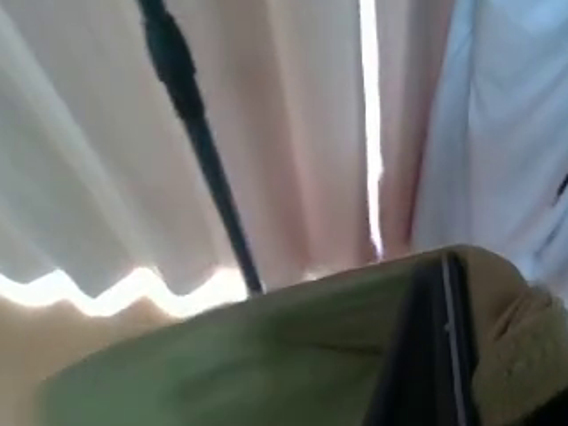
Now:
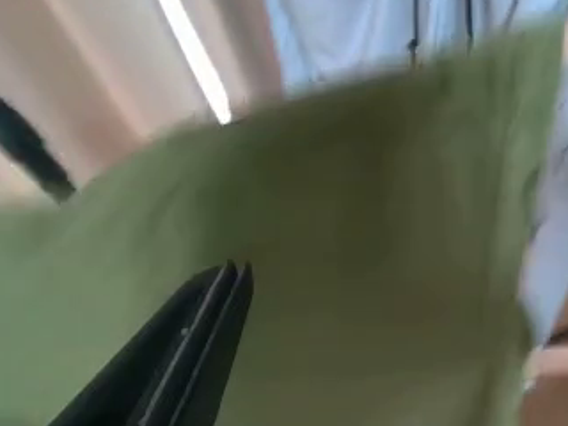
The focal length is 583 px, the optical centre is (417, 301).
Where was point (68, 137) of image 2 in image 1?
[219, 63]
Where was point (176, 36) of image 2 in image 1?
[361, 9]
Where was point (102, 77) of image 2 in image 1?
[274, 21]
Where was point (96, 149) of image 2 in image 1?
[240, 83]
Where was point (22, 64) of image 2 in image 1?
out of view
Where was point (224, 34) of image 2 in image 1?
[408, 24]
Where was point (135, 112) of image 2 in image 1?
[291, 64]
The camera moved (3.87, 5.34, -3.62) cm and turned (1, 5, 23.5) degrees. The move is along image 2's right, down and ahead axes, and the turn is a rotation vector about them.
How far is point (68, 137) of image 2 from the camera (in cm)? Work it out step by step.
Same point in image 1: (219, 63)
Lens distortion: small
With the camera's turn undone = (219, 63) rotated by (-1, -5, -23.5) degrees = (82, 177)
Disparity in y = 177 - 137 = 40 px
Pixels from centre = 177 - 301 = -124 px
Depth = (focal length * move down - pixels from centre * move ahead) / disparity = (583 * 5.34 - (-124) * (-3.62)) / 40 = (3113.22 - 448.88) / 40 = 2664.34 / 40 = 66.6 cm
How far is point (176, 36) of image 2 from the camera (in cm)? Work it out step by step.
Same point in image 1: (361, 9)
Lens distortion: small
With the camera's turn undone = (361, 9) rotated by (-1, -5, -23.5) degrees = (199, 73)
Disparity in y = 73 - 36 = 37 px
Pixels from centre = 73 - 301 = -228 px
Depth = (focal length * move down - pixels from centre * move ahead) / disparity = (583 * 5.34 - (-228) * (-3.62)) / 37 = (3113.22 - 825.36) / 37 = 2287.86 / 37 = 61.8 cm
